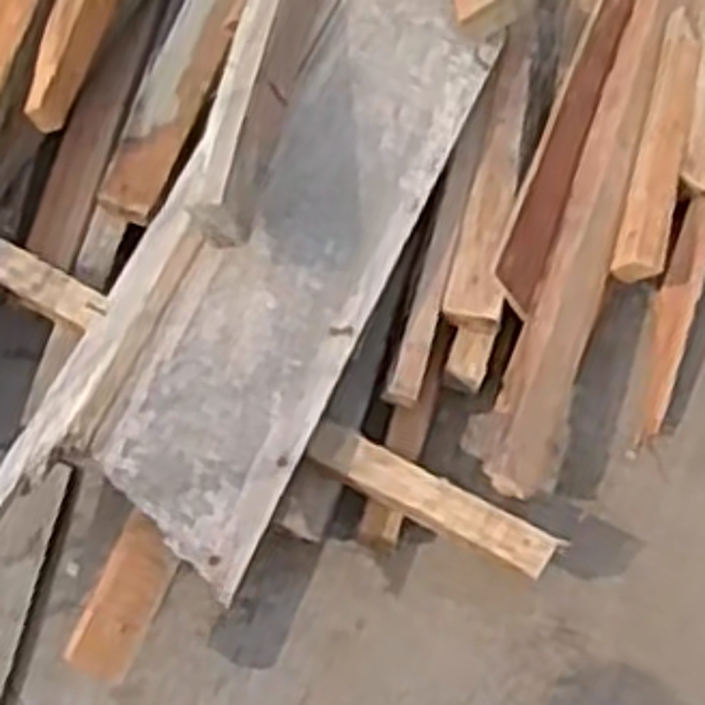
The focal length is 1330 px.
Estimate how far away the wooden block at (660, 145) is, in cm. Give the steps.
Edges: (682, 9), (632, 284)
Real size ≈ 30.7 cm
Size in pixels = √((682 − 632)² + (284 − 9)²) = 280 px
Depth = focal length × real size / size in pixels = 1330 × 30.7 / 280 = 145.8 cm
